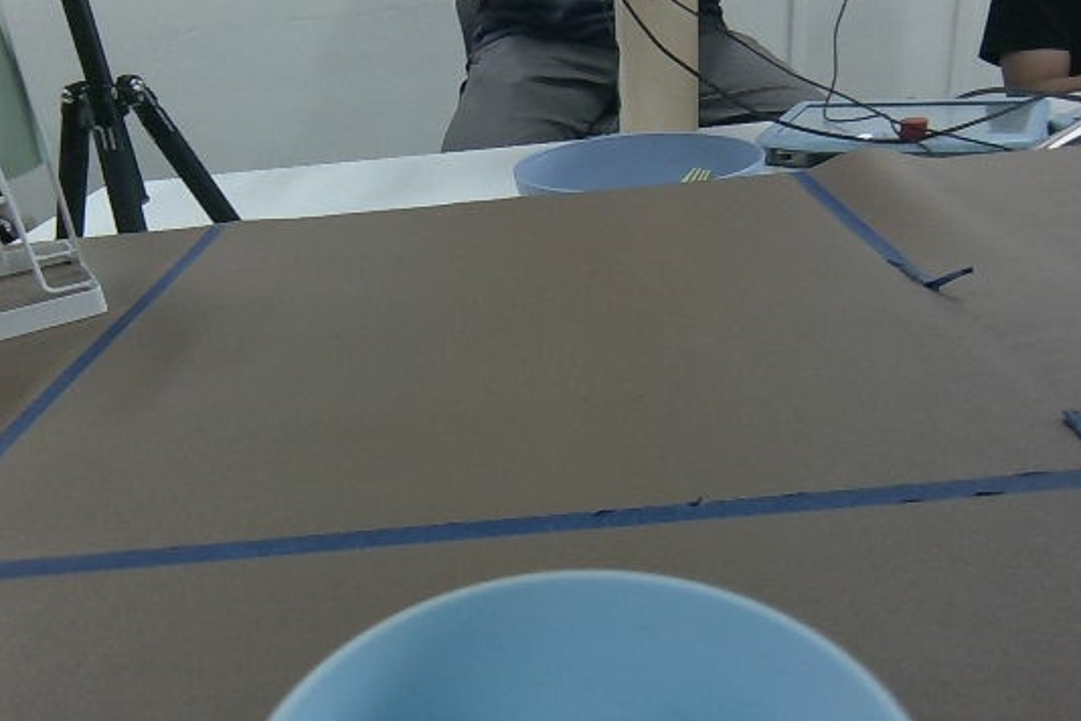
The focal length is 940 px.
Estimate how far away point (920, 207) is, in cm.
55.1
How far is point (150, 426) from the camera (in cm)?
38.4
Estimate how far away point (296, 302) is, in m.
0.504
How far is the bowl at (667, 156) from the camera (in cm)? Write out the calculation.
True size ≈ 19.9 cm
Edges: (514, 170), (762, 148)
Size in the image = √((762 − 514)² + (170 − 148)²) = 249 px
Distance from the camera = focal length × true size / size in the image = 940 × 19.9 / 249 = 75.1 cm
